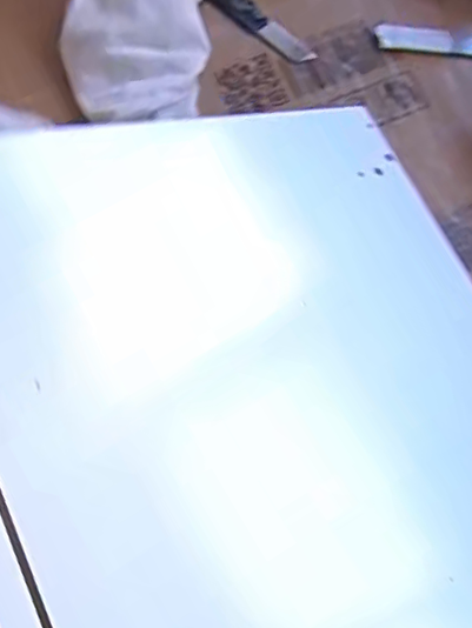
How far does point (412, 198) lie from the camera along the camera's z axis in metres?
0.516

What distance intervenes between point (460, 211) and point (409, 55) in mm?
143

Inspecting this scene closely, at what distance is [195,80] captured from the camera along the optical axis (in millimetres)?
545

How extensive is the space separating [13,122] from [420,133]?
0.325 m

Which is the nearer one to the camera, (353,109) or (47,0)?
(353,109)

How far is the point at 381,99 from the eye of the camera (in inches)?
21.73

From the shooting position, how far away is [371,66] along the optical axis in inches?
21.96

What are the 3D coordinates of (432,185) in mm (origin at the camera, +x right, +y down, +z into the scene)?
(159, -104, 532)

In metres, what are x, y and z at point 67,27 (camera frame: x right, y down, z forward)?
(-0.136, -0.231, 0.534)

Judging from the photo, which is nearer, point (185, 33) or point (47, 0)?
point (185, 33)

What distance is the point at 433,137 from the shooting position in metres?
0.544

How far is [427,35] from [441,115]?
0.237ft

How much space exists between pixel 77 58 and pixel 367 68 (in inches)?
9.47

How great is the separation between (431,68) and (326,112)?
0.113 metres

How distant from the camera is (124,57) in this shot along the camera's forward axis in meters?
0.537

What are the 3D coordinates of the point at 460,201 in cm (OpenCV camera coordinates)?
(18.0, -9.0, 52.8)

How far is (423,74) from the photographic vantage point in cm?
55.3

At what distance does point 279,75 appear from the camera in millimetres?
558

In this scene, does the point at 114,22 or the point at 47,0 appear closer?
the point at 114,22

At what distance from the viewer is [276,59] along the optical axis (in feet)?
1.836

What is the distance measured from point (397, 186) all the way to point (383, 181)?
0.042 ft
